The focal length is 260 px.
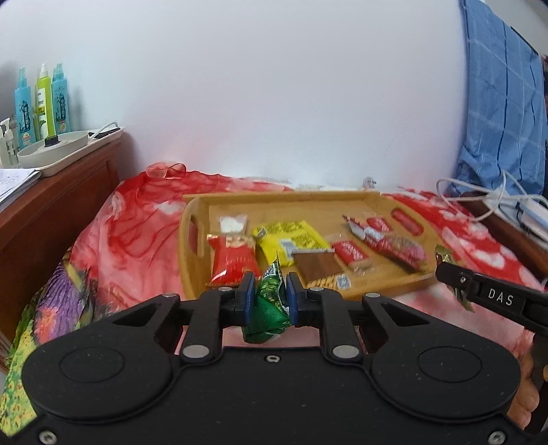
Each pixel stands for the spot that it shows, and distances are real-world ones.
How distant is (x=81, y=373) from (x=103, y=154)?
52.2 centimetres

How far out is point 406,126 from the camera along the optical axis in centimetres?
59.7

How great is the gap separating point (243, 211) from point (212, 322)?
341 millimetres

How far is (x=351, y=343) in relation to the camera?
0.06 m

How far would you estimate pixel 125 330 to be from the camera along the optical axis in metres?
0.06

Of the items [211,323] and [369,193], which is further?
[369,193]

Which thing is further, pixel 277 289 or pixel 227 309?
pixel 277 289

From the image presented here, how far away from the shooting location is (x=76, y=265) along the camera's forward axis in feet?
0.91

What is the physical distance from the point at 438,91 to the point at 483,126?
170 mm

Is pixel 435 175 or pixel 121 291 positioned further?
pixel 435 175

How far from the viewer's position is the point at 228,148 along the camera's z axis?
0.61 m

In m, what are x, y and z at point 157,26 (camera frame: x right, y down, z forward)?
(-0.274, -0.452, 0.436)

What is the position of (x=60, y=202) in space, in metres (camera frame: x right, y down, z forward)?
(-0.348, -0.023, 0.313)

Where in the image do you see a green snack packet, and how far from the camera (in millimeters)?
(269, 310), 130 millimeters

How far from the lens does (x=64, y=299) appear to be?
225 mm

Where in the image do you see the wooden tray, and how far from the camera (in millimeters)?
[372, 287], 248 millimeters

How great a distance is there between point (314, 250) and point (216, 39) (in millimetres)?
511

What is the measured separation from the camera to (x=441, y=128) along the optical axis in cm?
59.8

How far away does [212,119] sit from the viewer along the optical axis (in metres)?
0.57
